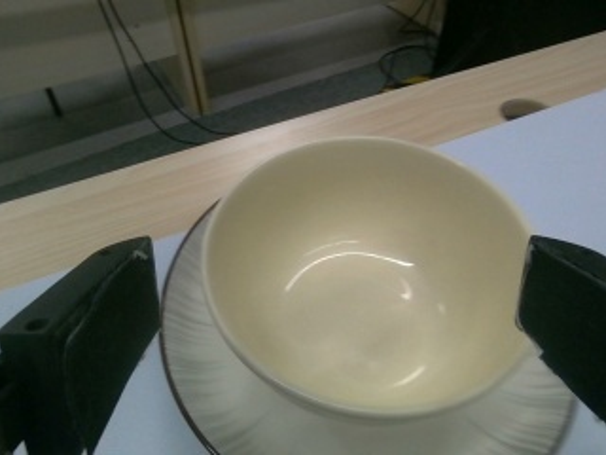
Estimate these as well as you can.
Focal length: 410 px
* **proximity winner the bowl seen at (364, 272) vs the spot at pixel (59, 114):** the bowl seen at (364, 272)
* **which nearer the spot at pixel (586, 118) or the spot at pixel (362, 46):** the spot at pixel (586, 118)
* **the bowl seen at (364, 272)–the spot at pixel (563, 165) distance:** 169 millimetres
* **the spot at pixel (563, 165) z distance from camera:** 277 millimetres
* **the spot at pixel (385, 319) depth value:** 200 millimetres
* **the spot at pixel (586, 118) ↔ the spot at pixel (59, 114) distance:** 1668 millimetres
* **viewer distance to the spot at pixel (61, 232):** 267 millimetres
* **the spot at pixel (142, 80) z distance from camera:** 1327 millimetres
